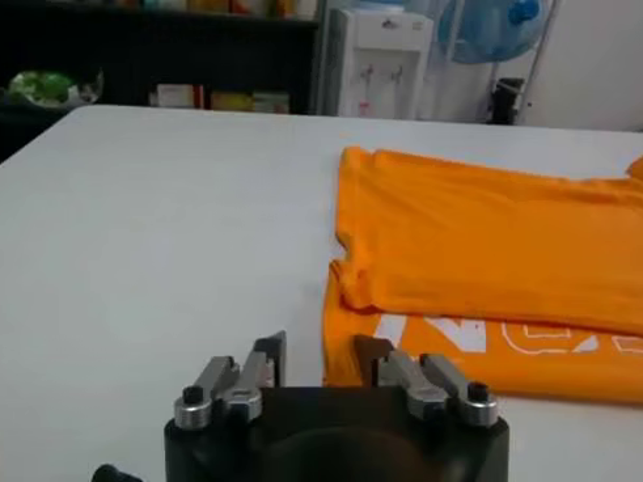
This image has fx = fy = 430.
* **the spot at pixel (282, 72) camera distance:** 1.77m
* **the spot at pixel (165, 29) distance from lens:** 1.63m
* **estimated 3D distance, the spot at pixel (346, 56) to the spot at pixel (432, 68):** 0.62m
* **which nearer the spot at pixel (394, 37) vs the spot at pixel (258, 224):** The spot at pixel (258, 224)
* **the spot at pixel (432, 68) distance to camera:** 1.90m
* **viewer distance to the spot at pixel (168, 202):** 0.33m
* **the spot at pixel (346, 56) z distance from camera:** 1.45m
